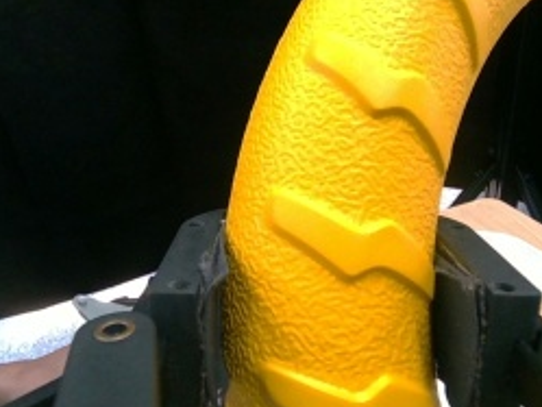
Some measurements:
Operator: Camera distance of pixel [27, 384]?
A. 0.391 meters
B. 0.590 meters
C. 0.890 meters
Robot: A
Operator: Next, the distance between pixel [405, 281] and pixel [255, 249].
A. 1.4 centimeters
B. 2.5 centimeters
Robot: B
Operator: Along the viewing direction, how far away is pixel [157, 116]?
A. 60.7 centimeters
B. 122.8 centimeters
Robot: B
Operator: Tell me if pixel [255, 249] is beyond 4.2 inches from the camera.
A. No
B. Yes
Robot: A
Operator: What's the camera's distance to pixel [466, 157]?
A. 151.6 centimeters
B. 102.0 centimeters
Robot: A
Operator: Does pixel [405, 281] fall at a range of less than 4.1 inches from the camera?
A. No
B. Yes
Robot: B
